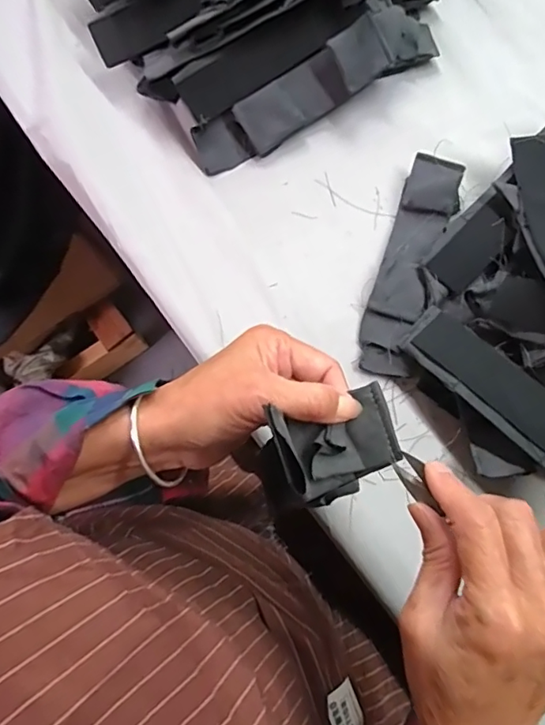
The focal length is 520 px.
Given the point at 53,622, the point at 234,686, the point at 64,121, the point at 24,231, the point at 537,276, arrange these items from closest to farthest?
the point at 53,622, the point at 234,686, the point at 537,276, the point at 64,121, the point at 24,231

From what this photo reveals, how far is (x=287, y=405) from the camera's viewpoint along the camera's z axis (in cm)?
26.3

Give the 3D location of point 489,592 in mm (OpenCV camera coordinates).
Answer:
(89, 94, 200)

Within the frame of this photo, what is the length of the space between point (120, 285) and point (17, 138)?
36.0cm

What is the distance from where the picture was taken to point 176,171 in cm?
50.4

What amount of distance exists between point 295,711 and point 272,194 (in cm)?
40.6

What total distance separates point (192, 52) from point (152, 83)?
0.045m

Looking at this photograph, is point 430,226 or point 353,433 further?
point 430,226

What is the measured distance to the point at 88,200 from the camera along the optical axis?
515 mm

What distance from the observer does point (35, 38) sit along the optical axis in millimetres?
571

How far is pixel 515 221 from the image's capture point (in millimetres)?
404

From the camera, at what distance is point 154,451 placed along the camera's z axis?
287 mm

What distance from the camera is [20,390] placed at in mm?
323

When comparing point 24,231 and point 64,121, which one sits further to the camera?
point 24,231

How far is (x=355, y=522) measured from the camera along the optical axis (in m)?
0.403

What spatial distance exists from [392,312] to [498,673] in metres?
0.289

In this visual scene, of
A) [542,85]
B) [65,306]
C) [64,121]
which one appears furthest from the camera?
[65,306]

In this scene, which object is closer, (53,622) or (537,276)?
(53,622)

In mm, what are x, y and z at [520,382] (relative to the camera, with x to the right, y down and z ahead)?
(188, 15, 368)

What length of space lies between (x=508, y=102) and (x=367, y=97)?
5.34 inches

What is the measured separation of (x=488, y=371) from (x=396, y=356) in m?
0.077

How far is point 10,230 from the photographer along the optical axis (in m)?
0.873

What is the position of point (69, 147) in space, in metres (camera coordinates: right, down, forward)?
(-0.182, -0.199, 0.525)
